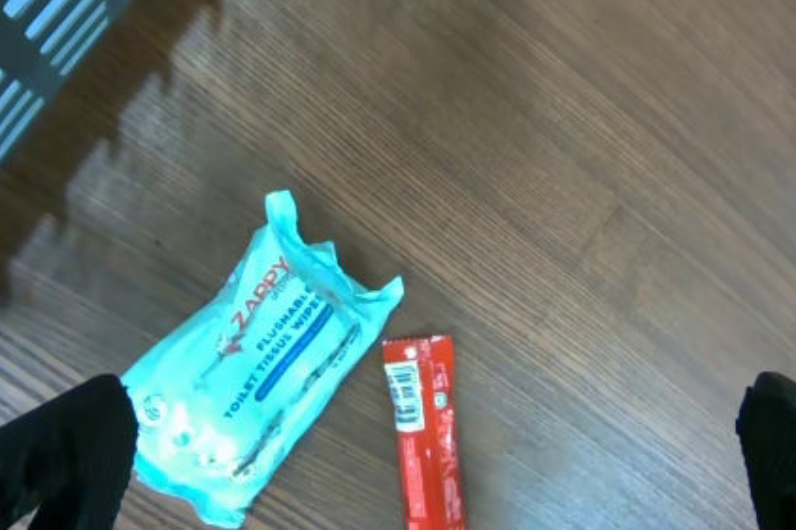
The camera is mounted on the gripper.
The gripper needs to line up with the teal wipes pack; what side-to-side move does that take?
(A) right by 8.3cm
(B) left by 8.3cm
(B)
How far are the gripper fingertips from the red stick packet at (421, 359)?
(A) 21.2cm
(B) 40.4cm
(A)
How much approach distance remains between the fingertips and the teal wipes pack?
(A) 5.3cm
(B) 11.4cm
(B)
